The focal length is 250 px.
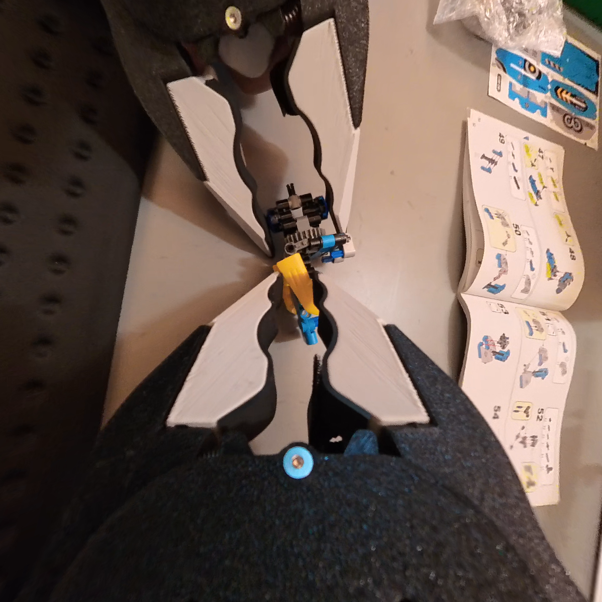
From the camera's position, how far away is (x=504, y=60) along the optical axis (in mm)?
269

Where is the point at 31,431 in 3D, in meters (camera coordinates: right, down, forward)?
(-0.133, 0.065, 0.125)

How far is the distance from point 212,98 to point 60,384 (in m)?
0.159

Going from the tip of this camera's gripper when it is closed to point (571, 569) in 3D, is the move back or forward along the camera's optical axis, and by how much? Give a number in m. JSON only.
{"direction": "forward", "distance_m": 0.086}

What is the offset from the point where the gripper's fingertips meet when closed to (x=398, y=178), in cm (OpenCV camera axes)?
(8.6, -9.2, 7.0)

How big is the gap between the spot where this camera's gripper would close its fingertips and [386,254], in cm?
9.9

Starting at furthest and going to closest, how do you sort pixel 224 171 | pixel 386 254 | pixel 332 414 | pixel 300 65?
pixel 386 254, pixel 224 171, pixel 300 65, pixel 332 414

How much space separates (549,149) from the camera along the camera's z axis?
10.74 inches

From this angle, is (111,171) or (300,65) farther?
(111,171)

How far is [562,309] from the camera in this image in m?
0.252

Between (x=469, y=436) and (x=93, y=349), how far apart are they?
17.5cm

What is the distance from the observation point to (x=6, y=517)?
0.393 ft

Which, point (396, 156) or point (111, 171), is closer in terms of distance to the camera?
point (111, 171)

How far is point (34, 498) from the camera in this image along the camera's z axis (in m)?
0.124

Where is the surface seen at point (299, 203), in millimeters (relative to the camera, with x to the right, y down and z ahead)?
(-1, -64, 165)

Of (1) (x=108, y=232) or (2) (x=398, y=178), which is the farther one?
(2) (x=398, y=178)

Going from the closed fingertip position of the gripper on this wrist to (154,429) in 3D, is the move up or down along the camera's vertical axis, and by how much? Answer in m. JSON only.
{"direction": "down", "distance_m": 0.046}

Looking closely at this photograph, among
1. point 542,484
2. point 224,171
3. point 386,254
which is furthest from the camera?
point 542,484

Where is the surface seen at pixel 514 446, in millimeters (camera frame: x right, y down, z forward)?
(194, 133, 229)

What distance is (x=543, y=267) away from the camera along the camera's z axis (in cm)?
22.9

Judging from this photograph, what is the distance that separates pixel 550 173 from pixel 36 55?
1.392ft

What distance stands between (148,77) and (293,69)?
2.39 inches

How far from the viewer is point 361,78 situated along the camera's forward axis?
112 millimetres

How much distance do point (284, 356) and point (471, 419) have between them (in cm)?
13.3

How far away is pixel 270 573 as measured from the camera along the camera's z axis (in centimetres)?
3.8

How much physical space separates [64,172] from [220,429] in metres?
0.164

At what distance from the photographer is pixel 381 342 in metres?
0.087
